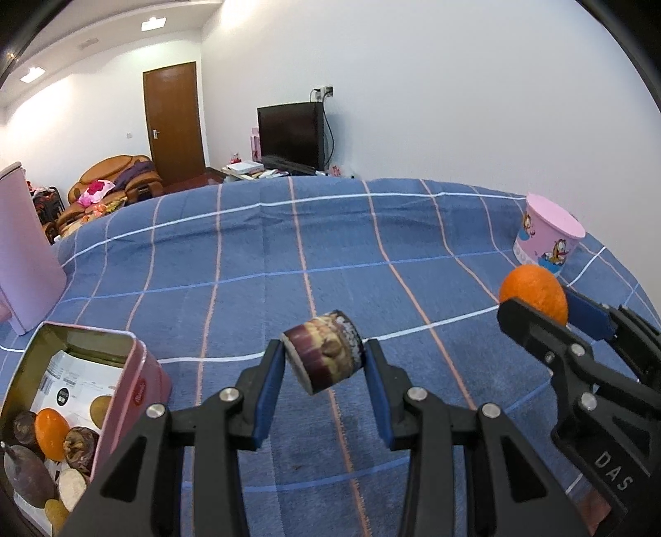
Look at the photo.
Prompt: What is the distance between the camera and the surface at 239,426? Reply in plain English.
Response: The camera is separated from the surface at 239,426 by 2.6 inches.

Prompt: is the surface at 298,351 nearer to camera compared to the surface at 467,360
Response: Yes

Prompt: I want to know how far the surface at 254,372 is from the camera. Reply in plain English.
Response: The surface at 254,372 is at a depth of 3.6 inches.

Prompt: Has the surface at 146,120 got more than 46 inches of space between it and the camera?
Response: Yes

